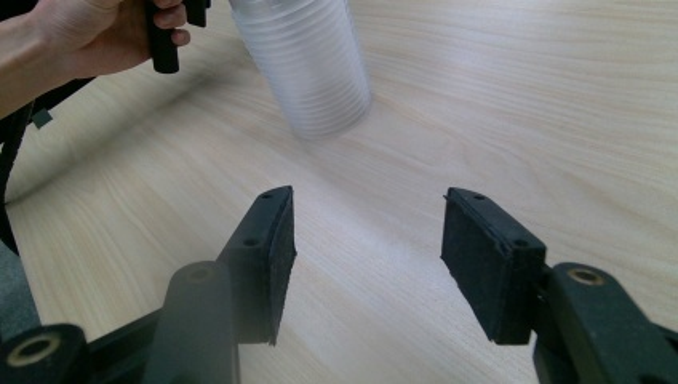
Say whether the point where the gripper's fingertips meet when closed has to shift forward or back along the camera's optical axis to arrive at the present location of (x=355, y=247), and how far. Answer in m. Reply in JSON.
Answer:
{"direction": "forward", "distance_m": 0.081}

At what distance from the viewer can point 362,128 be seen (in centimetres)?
25.0

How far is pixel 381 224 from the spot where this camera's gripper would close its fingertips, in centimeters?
8.7

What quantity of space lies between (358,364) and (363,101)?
0.561ft

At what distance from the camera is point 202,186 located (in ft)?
0.87

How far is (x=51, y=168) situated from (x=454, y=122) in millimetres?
394

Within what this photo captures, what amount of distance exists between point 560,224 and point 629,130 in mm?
72

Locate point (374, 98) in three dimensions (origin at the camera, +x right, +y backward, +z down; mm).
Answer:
(28, -266, -71)

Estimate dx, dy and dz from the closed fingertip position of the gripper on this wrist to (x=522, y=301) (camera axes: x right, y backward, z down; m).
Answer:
(0.030, 0.040, 0.016)

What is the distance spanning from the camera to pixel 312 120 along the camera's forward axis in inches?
9.64

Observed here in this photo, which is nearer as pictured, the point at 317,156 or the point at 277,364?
the point at 277,364

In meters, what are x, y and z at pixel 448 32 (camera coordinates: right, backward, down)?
(0.092, -0.290, -0.133)

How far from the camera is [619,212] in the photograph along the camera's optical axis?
163 mm

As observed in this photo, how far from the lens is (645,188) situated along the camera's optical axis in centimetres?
16.6

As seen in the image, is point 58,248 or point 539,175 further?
point 58,248

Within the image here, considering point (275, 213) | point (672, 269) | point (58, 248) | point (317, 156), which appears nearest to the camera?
point (275, 213)

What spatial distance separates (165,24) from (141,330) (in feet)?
1.08

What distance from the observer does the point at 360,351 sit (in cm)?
16.0

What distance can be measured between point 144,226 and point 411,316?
20.5 centimetres

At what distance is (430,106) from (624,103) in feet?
0.36

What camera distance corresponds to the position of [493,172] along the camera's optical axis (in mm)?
196

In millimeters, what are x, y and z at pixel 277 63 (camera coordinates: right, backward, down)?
(-38, -215, -79)

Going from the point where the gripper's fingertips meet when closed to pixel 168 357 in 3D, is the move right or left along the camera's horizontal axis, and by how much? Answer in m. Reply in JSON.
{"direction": "left", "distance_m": 0.033}

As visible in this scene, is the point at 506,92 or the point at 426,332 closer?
the point at 426,332

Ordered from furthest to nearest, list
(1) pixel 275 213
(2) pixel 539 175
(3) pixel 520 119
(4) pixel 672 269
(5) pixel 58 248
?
1. (5) pixel 58 248
2. (3) pixel 520 119
3. (2) pixel 539 175
4. (4) pixel 672 269
5. (1) pixel 275 213

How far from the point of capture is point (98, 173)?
0.32 meters

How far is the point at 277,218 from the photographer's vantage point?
0.283 ft
